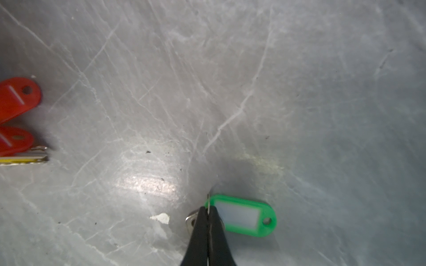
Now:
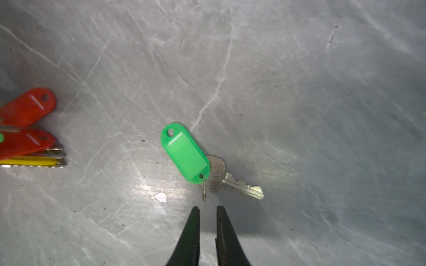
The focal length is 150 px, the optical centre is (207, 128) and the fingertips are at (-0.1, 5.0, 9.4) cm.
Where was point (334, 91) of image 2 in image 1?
[377, 125]
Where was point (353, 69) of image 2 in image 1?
[401, 102]
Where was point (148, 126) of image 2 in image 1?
[155, 135]
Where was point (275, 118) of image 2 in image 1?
[305, 146]
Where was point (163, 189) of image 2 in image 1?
[166, 210]
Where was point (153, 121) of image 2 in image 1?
[162, 131]
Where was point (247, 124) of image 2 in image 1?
[273, 149]
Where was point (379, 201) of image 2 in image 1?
[406, 252]
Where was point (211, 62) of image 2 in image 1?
[239, 71]
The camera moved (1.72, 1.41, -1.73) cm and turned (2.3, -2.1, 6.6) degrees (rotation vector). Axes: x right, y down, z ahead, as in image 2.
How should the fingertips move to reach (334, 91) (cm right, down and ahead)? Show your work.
Same point in image 1: (377, 125)
Lens distortion: small
Without the rotation = (377, 125) rotated by (-2.3, 2.1, -6.6) degrees = (388, 110)
Shift in x = 388 − 334 = 54 px
Pixels from centre = 388 − 207 = 181 px
Depth = (focal length × move right − pixels from centre × move ahead) ÷ shift = (150 × 1.72 − 181 × (-1.73)) ÷ 54 = (258 − (-313.13)) ÷ 54 = 571.13 ÷ 54 = 10.6 cm
Right of the camera ≈ 9.0 cm
Down from the camera ≈ -2.4 cm
From the fingertips = (right, down, depth) − fingertips = (9.0, -2.4, 10.6) − (-0.1, 5.0, 9.4) = (9.1, -7.4, 1.2) cm
Between the fingers? no
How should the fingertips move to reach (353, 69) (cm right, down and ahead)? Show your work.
Same point in image 1: (401, 102)
Lens distortion: small
Without the rotation = (401, 102) rotated by (-2.3, 2.1, -6.6) degrees = (410, 84)
Shift in x = 410 − 353 = 57 px
Pixels from centre = 410 − 207 = 203 px
Depth = (focal length × move right − pixels from centre × move ahead) ÷ shift = (150 × 1.72 − 203 × (-1.73)) ÷ 57 = (258 − (-351.19)) ÷ 57 = 609.19 ÷ 57 = 10.7 cm
Right of the camera ≈ 10.4 cm
Down from the camera ≈ -4.0 cm
From the fingertips = (right, down, depth) − fingertips = (10.4, -4.0, 10.7) − (-0.1, 5.0, 9.4) = (10.5, -9.0, 1.3) cm
Between the fingers? no
